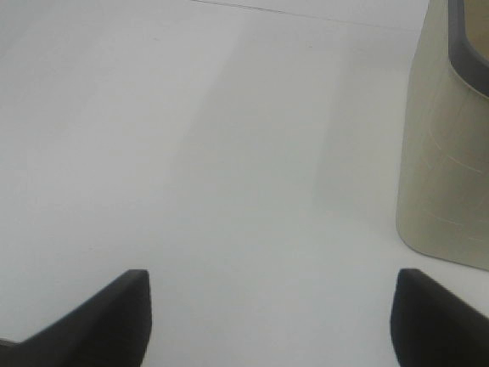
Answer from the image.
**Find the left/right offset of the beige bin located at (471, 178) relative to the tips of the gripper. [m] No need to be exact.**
0.15 right

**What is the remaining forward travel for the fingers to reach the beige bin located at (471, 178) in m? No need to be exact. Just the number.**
0.20

